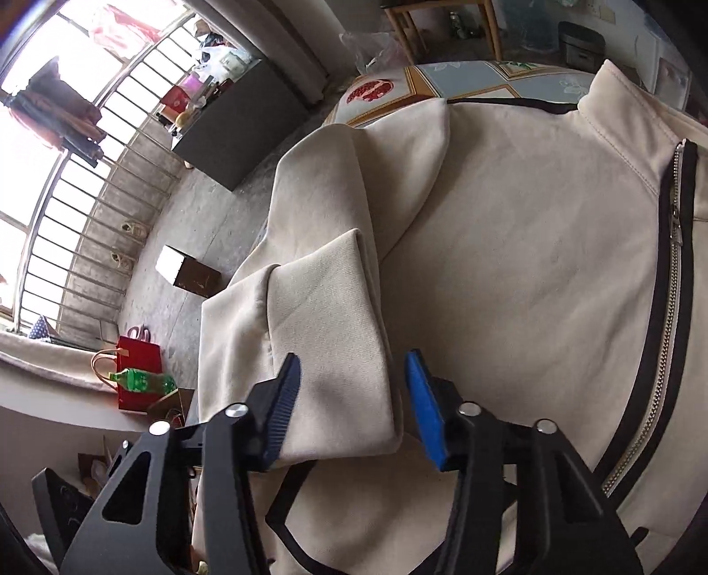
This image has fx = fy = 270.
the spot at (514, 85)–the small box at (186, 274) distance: 44.0 inches
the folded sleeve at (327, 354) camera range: 5.9 inches
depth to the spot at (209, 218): 46.5 inches
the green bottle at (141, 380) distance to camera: 34.0 inches
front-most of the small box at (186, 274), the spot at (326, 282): The spot at (326, 282)
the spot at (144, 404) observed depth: 35.0 inches
